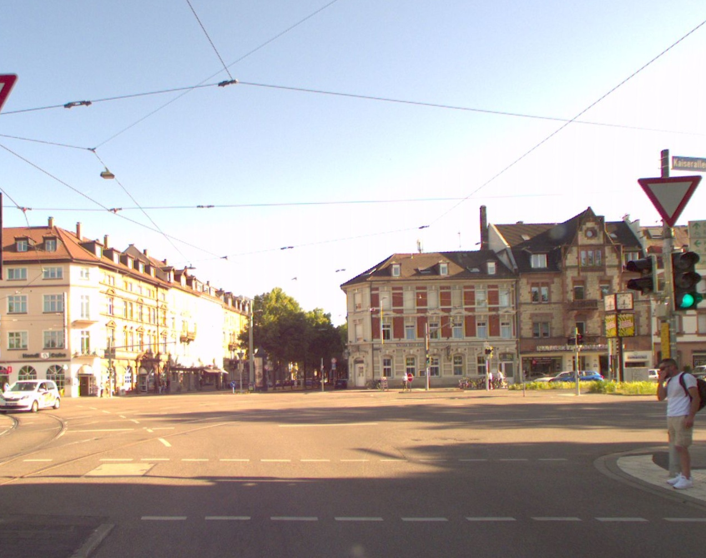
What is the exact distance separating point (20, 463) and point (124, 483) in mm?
2893

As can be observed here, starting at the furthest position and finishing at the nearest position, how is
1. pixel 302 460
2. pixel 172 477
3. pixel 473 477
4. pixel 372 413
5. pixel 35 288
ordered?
pixel 35 288 → pixel 372 413 → pixel 302 460 → pixel 473 477 → pixel 172 477

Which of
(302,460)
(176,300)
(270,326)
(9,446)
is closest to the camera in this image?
(302,460)

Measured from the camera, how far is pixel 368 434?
13.0 m

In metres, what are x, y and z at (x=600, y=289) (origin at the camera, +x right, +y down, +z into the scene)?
(24.43, 1.59, 62.48)

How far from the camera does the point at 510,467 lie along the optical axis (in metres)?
8.86

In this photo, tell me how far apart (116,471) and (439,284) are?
2131 inches

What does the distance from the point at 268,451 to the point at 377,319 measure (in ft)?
159

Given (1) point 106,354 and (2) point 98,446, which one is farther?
(1) point 106,354

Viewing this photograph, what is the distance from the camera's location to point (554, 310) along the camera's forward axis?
203ft

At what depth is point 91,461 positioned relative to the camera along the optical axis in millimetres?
8075

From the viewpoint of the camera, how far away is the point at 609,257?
207 feet

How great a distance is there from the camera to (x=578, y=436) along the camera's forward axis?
43.3 ft

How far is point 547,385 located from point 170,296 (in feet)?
168

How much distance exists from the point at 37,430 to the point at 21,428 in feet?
2.65

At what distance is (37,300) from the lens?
51387mm

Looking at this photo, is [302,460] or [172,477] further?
[302,460]

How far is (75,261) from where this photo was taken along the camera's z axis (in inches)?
2074

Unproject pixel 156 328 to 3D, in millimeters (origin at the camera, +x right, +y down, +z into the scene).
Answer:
(-26173, 6266, 68205)

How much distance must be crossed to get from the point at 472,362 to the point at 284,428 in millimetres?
47438

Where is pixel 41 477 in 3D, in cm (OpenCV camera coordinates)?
(-440, 274, 664)

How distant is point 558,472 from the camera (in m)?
8.58
